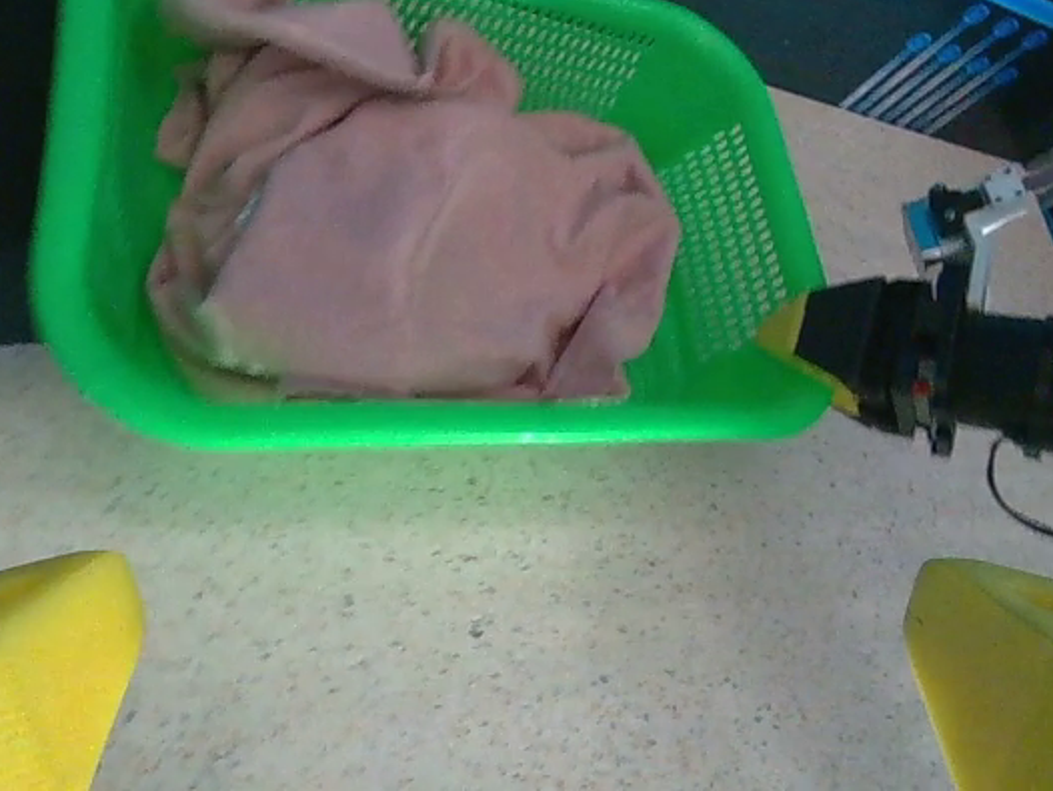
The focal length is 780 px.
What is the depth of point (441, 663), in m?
0.357
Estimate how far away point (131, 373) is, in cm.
26.1
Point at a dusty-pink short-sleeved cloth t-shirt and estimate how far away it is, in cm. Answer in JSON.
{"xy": [413, 241], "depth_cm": 35.7}
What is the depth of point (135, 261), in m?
0.351
